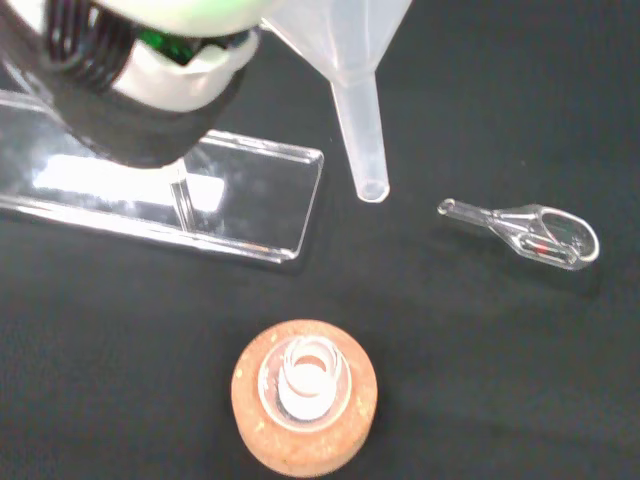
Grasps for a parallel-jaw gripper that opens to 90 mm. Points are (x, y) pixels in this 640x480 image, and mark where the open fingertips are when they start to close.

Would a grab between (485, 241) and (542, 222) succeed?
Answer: No

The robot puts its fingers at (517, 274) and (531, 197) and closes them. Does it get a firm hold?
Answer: Yes

